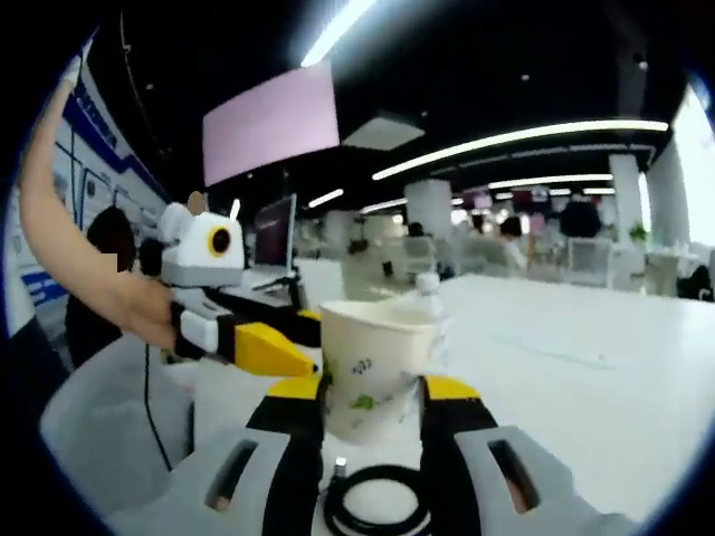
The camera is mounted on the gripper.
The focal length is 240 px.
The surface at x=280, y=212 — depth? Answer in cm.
The camera is separated from the surface at x=280, y=212 by 73.0 cm.
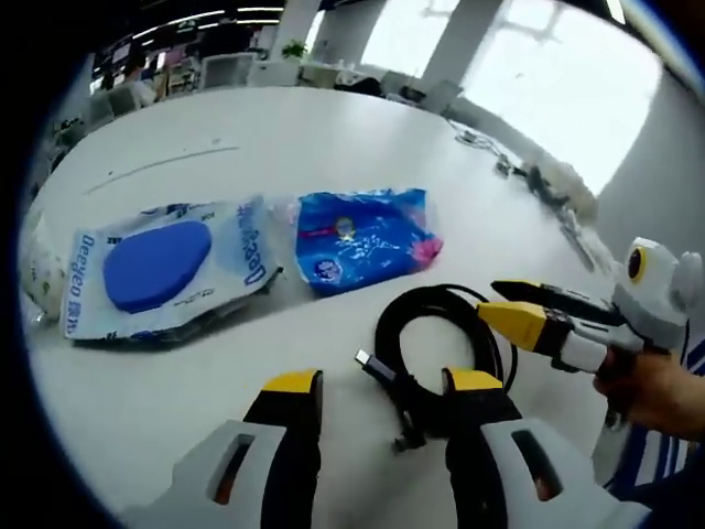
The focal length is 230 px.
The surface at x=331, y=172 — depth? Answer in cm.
The camera is separated from the surface at x=331, y=172 by 26.5 cm.
